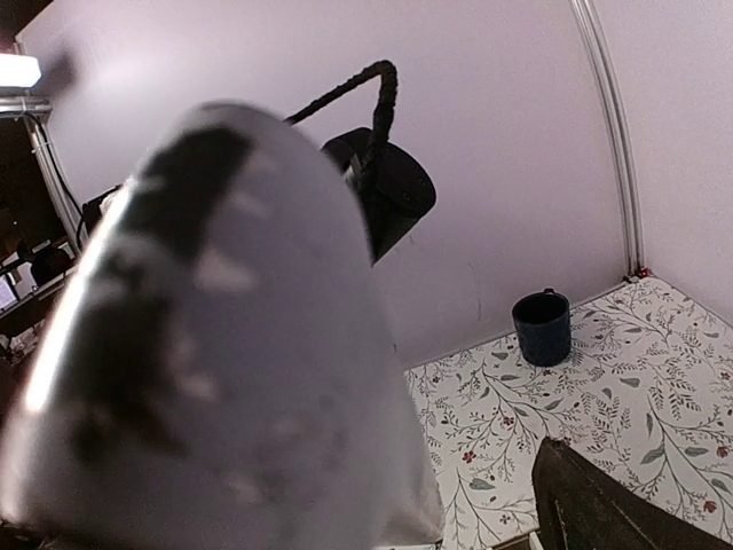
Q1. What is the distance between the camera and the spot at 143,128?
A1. 22.4 inches.

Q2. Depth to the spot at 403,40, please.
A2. 21.4 inches.

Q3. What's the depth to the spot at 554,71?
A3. 22.2 inches.

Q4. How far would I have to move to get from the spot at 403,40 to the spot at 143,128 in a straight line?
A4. 18.2 inches.

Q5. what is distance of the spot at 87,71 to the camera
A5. 20.5 inches.

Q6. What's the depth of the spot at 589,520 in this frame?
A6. 2.6 inches.

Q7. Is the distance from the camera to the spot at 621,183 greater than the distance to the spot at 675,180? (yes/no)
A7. Yes.

